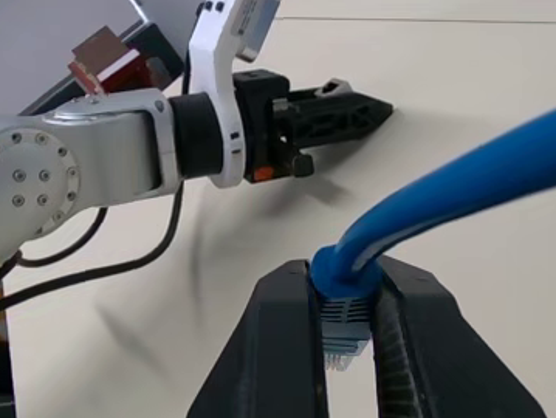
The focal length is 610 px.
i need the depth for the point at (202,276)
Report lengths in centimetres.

37.3

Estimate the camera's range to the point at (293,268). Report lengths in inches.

3.6

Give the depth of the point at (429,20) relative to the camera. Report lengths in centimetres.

44.4

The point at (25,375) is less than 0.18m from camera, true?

Nope.

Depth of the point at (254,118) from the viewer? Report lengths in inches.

13.3

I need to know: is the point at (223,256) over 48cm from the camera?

Nope.

